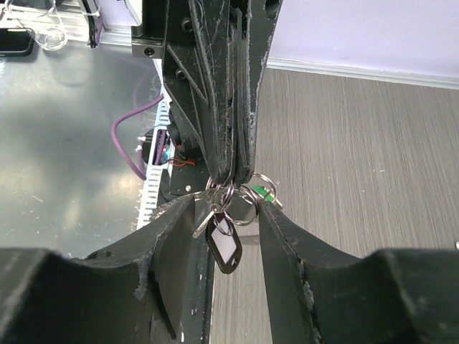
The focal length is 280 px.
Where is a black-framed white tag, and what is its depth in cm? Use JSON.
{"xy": [225, 246], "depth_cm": 16.0}
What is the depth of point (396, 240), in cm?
52.2
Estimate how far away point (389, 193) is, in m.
0.558
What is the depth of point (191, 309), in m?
0.447
